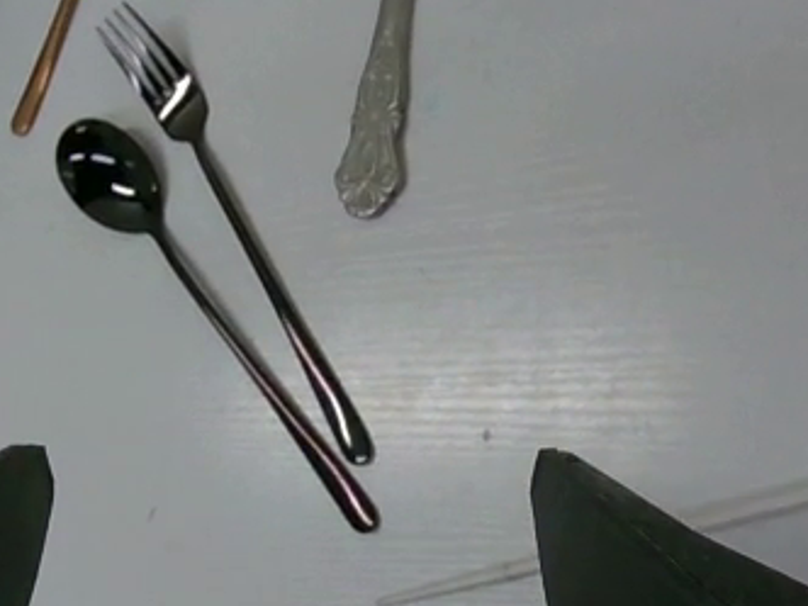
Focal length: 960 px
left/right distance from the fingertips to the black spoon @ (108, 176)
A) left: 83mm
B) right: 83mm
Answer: A
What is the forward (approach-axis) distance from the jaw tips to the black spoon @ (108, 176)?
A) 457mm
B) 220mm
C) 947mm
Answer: B
